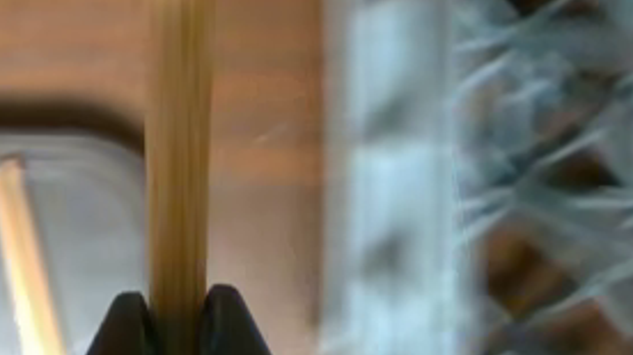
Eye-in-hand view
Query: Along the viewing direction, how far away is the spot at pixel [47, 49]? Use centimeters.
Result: 25.8 cm
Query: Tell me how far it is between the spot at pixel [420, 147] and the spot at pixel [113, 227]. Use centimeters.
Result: 11.4 cm
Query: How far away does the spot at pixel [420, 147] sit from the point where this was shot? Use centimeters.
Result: 23.3 cm
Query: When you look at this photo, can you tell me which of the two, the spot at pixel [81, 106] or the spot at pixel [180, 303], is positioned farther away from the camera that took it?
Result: the spot at pixel [81, 106]
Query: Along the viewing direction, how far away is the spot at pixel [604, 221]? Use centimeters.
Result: 29.5 cm
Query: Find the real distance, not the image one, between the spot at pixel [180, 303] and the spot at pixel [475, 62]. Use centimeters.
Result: 21.0 cm
